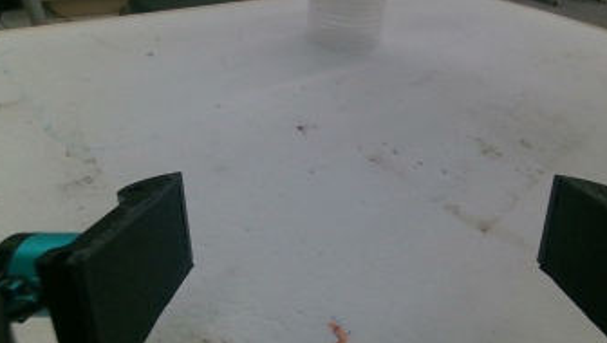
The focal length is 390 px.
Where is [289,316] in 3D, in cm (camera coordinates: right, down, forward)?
(-0.5, 5.2, 13.8)

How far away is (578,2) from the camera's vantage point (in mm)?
3581

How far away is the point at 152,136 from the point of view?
228mm

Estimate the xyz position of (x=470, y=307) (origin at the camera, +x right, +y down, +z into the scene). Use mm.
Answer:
(65, 53, 145)

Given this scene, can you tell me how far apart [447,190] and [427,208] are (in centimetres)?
2.2

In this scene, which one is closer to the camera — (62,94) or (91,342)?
(91,342)

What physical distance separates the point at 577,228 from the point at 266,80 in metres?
0.249

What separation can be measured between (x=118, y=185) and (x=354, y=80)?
7.75 inches

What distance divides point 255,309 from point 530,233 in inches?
5.32

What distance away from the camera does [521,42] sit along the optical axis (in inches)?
17.41

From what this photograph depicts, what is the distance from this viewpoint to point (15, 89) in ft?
0.855

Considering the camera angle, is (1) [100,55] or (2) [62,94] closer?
(2) [62,94]

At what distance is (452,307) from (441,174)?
9.1 cm

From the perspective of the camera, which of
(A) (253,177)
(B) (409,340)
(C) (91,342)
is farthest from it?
(A) (253,177)

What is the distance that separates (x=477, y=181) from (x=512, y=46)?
0.291 meters

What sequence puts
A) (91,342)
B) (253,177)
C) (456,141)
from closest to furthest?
(91,342), (253,177), (456,141)

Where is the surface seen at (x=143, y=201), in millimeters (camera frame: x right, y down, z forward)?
(-32, 6, 80)

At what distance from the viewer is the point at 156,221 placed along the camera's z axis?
0.082 metres

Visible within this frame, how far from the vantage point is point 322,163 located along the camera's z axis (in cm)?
21.8

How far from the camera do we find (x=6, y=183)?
0.615 ft

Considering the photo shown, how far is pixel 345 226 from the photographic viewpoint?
0.178 m

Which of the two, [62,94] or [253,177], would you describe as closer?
[253,177]

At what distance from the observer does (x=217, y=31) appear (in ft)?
1.254
